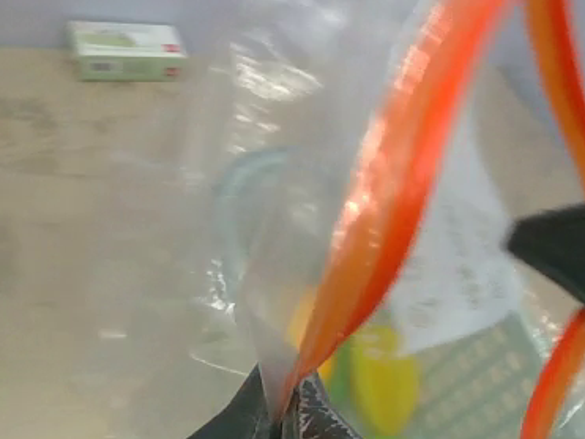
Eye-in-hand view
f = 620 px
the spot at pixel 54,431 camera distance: 0.44 meters
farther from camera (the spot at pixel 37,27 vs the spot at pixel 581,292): the spot at pixel 37,27
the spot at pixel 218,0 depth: 0.72 meters
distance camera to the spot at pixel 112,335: 0.50 meters
